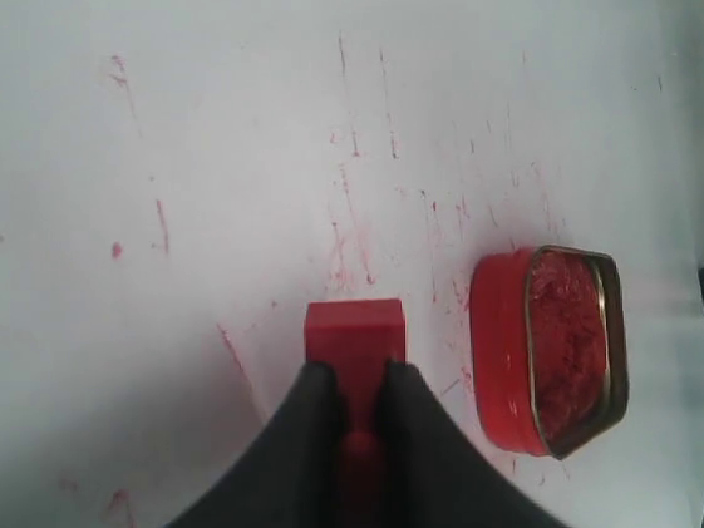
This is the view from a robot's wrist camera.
### is the point at <590, 26> nearer to camera compared to the point at <702, 28>
Answer in JSON.
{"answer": true}

### Report the depth value at the point at <693, 346>. In centimeters, please. Answer in JSON.
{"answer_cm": 62.3}

### From the camera, how far is the point at <615, 26>? In centimeters, please. Answer in JSON.
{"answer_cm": 48.9}

